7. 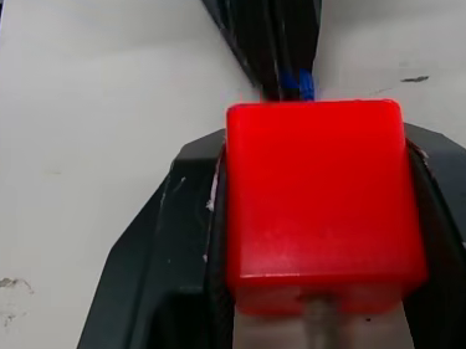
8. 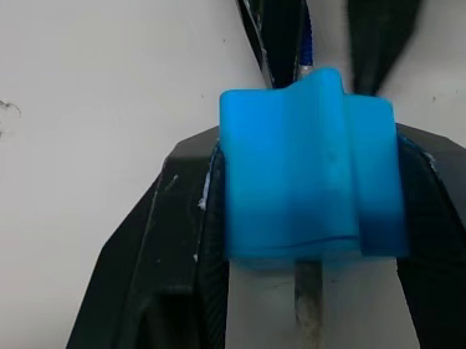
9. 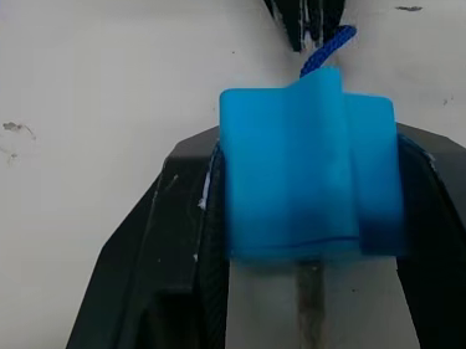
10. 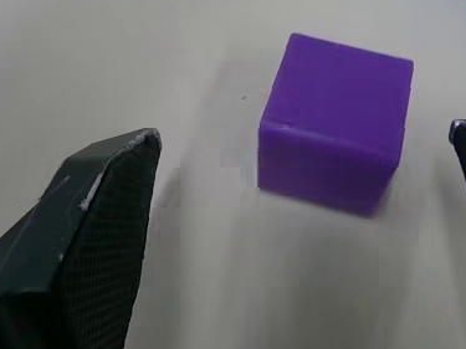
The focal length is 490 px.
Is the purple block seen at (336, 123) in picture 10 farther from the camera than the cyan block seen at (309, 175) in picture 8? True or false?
True

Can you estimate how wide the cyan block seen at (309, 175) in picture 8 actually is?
Approximately 2.8cm

